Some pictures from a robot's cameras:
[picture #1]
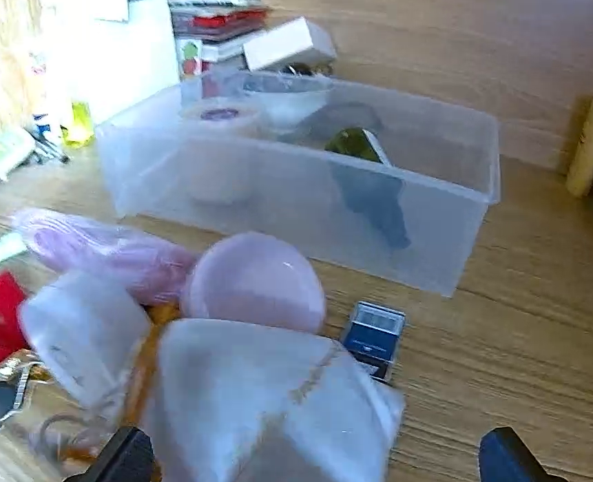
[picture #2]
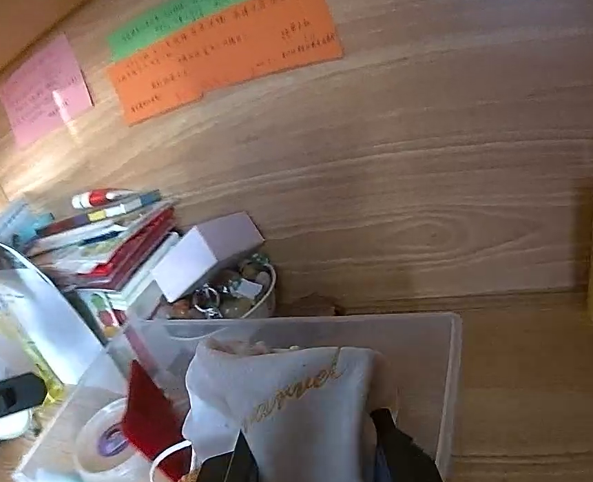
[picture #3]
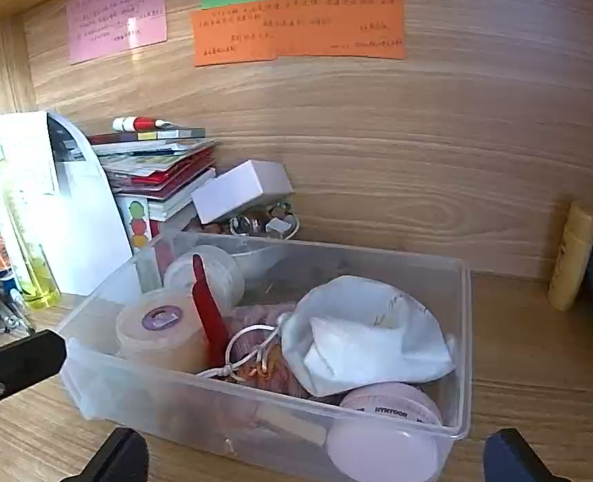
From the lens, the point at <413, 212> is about 40.1 cm away.
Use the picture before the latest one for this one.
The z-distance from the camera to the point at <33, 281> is 30.1 cm.
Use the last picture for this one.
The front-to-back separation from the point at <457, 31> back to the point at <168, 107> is 9.4 cm.
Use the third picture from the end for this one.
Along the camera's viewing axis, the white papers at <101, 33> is 43.8 cm out.
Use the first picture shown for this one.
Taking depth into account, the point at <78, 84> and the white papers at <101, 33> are 7.0 cm apart.
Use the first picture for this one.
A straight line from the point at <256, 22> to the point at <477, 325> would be 39.9 cm long.
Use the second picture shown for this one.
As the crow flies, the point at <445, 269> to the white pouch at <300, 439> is 24.7 cm.
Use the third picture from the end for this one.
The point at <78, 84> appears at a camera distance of 45.3 cm.
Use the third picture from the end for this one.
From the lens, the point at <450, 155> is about 32.8 cm away.
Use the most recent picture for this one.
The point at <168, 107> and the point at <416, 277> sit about 29.5 cm from each other.
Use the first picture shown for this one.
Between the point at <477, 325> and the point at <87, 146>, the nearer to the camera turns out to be the point at <477, 325>.
